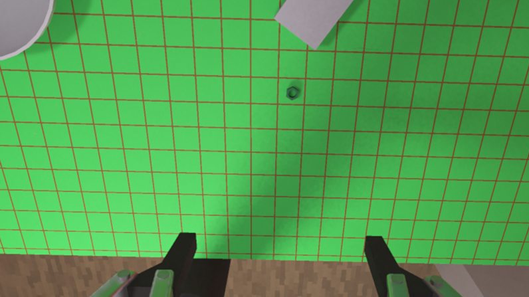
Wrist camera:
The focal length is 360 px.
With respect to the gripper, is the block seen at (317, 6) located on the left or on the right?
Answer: right
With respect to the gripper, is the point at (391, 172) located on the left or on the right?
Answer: right
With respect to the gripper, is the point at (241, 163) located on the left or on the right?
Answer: left
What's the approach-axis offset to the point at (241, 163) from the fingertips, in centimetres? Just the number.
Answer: 26
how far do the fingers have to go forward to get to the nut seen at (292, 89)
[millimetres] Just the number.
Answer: 247
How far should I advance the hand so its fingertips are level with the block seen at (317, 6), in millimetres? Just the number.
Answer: 221
